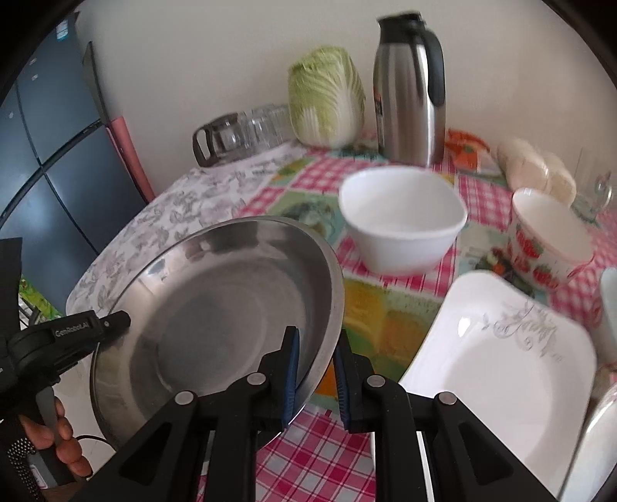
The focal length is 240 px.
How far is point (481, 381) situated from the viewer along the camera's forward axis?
0.406 feet

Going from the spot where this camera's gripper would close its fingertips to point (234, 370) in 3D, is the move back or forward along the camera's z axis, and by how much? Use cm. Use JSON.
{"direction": "forward", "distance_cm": 2.1}

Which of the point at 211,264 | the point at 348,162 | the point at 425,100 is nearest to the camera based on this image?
the point at 211,264

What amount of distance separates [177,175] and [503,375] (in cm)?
130.5

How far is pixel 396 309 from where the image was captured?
0.609ft

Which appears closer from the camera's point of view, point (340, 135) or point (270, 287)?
point (270, 287)

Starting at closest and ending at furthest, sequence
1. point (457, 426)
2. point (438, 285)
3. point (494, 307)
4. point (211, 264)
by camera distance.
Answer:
point (457, 426), point (494, 307), point (438, 285), point (211, 264)

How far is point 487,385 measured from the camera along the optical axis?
0.120 metres

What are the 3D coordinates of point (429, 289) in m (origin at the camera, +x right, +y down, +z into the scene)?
(0.103, 0.015, 0.191)

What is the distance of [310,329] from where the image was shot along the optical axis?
150 mm

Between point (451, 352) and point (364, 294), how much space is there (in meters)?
0.089

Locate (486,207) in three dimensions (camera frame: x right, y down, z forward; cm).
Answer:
(23.0, -8.5, 24.3)

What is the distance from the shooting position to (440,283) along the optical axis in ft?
0.632

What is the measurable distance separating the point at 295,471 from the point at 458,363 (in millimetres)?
135

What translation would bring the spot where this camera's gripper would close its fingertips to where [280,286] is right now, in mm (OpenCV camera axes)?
(-26, -25, 54)

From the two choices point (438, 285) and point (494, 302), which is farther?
point (438, 285)

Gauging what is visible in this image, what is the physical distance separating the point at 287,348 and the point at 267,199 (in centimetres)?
28.0

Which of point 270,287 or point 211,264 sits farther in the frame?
point 211,264

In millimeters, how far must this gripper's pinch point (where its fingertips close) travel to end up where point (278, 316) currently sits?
47

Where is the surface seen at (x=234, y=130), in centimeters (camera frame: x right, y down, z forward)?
(-18.1, -32.9, 45.7)

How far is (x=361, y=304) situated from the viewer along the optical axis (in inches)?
7.66

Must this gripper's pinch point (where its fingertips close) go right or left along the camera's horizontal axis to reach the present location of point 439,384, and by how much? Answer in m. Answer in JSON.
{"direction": "right", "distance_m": 0.084}

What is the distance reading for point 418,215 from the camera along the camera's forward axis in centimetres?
23.0

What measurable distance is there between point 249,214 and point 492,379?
333mm

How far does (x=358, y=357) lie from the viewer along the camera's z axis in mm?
91

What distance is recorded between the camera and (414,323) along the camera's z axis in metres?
0.174

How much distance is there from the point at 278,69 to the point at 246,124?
0.226m
